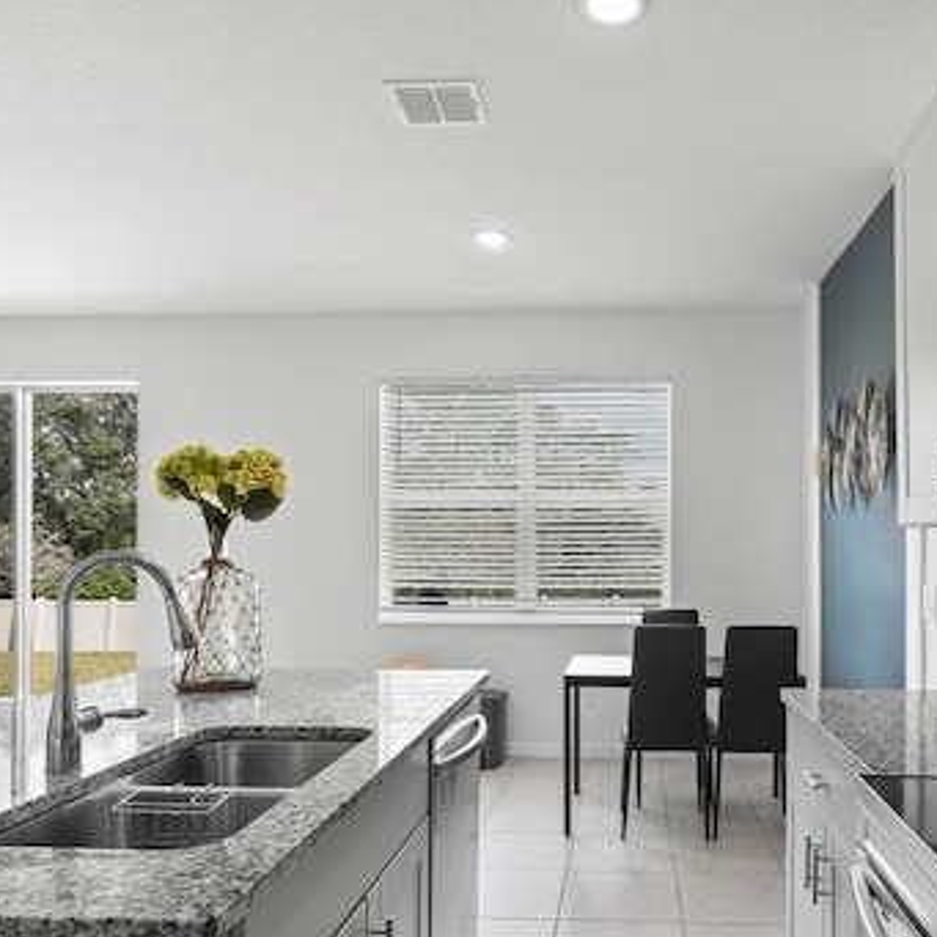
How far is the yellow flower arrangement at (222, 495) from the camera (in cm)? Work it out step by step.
Edges: (205, 528), (287, 467)
Actual size ~ 26.5 cm
Apparent size = sqrt((287 - 205)**2 + (528 - 467)**2) = 102 px
Focal length ~ 970 px
Depth = focal length * actual size / apparent size = 970 * 26.5 / 102 = 252.0 cm
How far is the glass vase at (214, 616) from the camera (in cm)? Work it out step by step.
Edges: (218, 558), (218, 691)
Actual size ~ 33.5 cm
Apparent size = 691 - 558 = 133 px
Depth = focal length * actual size / apparent size = 970 * 33.5 / 133 = 244.3 cm
